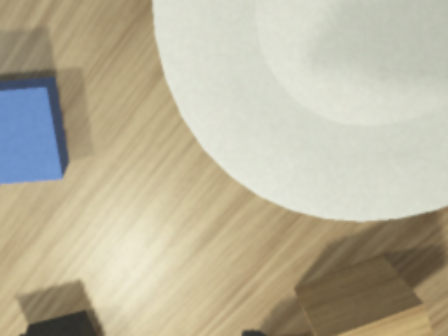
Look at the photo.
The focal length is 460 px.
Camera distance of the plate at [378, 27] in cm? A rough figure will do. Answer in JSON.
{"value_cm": 29}
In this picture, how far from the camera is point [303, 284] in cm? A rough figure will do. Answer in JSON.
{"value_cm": 35}
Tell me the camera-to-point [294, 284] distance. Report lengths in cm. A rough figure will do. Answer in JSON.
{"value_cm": 35}
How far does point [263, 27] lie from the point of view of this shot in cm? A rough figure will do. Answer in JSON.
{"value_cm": 27}
